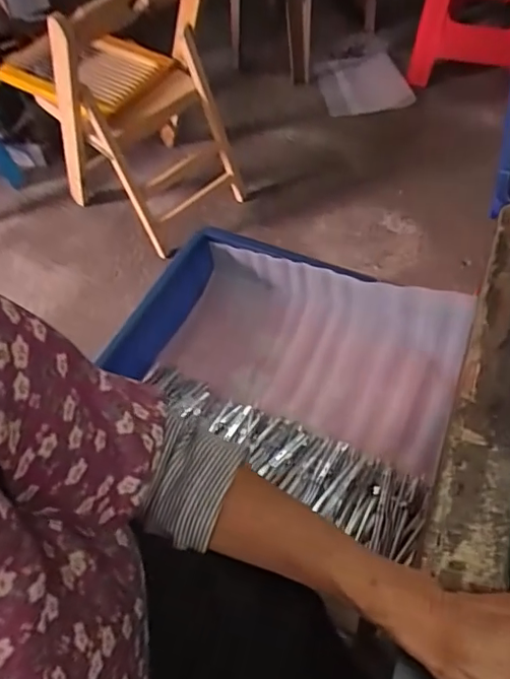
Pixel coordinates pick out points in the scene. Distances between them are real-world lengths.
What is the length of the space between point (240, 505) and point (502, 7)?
205.9 cm

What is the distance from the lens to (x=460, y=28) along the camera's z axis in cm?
195.3

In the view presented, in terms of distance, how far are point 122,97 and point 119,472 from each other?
184.8 centimetres

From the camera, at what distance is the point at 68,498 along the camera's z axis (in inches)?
11.01

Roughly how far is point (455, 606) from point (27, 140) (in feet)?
6.973

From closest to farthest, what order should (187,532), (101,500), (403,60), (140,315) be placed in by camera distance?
1. (101,500)
2. (187,532)
3. (140,315)
4. (403,60)

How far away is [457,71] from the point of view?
6.384 ft

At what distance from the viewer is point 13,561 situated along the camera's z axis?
9.44 inches

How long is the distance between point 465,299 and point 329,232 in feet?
3.282

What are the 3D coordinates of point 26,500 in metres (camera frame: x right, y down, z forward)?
(-0.104, 0.074, 0.259)

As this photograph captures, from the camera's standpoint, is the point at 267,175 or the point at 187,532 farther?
the point at 267,175

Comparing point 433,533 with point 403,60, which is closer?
point 433,533

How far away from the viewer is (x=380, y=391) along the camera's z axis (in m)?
0.607

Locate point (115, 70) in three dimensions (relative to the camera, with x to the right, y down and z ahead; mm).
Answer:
(-437, -841, 1846)

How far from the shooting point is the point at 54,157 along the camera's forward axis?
199.6 cm

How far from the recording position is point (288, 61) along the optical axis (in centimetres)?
250.5

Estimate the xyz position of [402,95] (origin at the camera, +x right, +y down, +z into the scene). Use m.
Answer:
(0.535, -0.877, 2.093)

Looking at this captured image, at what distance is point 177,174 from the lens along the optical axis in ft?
6.230

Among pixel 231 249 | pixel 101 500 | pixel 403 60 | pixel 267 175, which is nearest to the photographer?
pixel 101 500

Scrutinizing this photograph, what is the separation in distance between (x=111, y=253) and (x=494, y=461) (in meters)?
1.417

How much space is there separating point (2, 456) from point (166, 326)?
54.7 centimetres

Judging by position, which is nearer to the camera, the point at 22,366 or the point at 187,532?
the point at 22,366

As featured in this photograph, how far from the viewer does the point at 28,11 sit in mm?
2037
